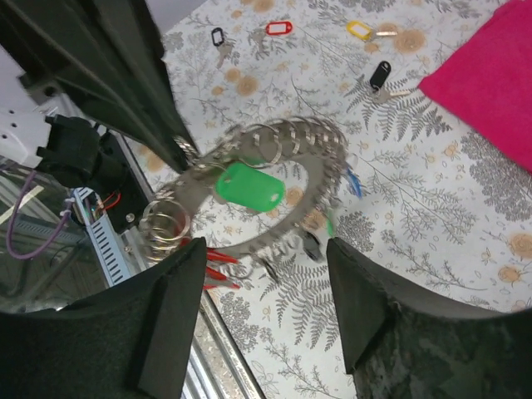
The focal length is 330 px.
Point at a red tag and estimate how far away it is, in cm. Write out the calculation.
Position in the image: (278, 28)
Edges: (265, 29), (291, 27)
Apparent size = √((291 - 265)² + (29 - 27)²) = 26 px
Real size ≈ 4.8 cm
Depth = focal length × real size / apparent size = 330 × 4.8 / 26 = 60.9 cm
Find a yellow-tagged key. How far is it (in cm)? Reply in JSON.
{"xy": [357, 28], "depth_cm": 52.9}
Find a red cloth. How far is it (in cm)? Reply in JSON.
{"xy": [483, 83], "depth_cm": 42.3}
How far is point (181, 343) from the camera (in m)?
0.109
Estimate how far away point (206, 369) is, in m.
0.428
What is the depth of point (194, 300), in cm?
12.7
